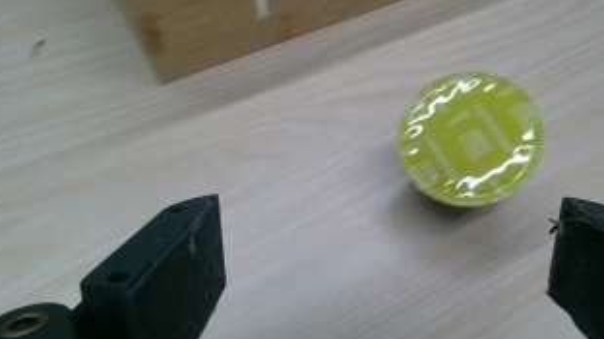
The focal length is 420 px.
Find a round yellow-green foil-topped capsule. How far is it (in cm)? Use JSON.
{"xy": [471, 132], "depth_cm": 16.1}
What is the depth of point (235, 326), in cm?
15.1
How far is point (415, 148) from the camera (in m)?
0.164
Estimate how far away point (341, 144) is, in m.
0.201
